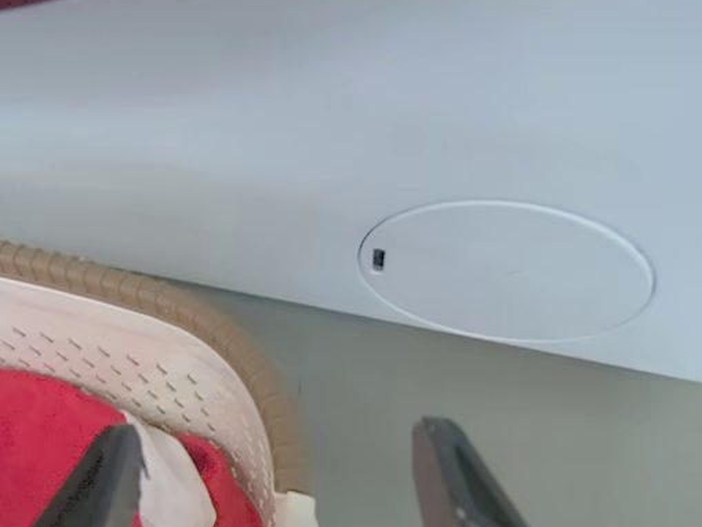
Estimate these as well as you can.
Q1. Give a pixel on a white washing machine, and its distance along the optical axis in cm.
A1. (349,106), 18 centimeters

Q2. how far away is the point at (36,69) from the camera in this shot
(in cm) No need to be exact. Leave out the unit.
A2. 19

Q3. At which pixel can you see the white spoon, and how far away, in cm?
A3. No white spoon in this image

